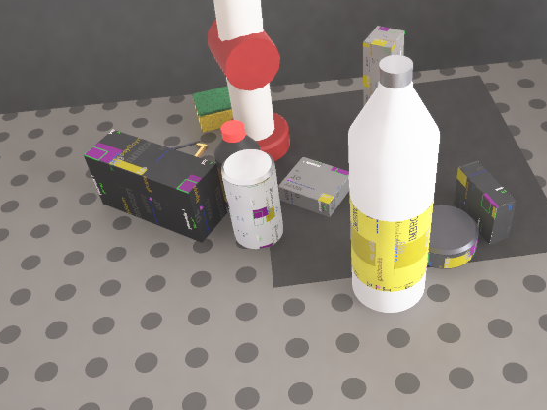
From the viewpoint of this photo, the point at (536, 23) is 1.414 m away.
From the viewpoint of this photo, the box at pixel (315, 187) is 0.888 m away.
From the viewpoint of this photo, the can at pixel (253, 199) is 0.785 m away.
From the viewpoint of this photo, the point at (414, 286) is 0.738 m away.
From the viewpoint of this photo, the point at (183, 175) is 0.832 m away.
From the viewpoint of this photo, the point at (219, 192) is 0.873 m away.
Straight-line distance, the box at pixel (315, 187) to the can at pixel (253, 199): 0.132 m.
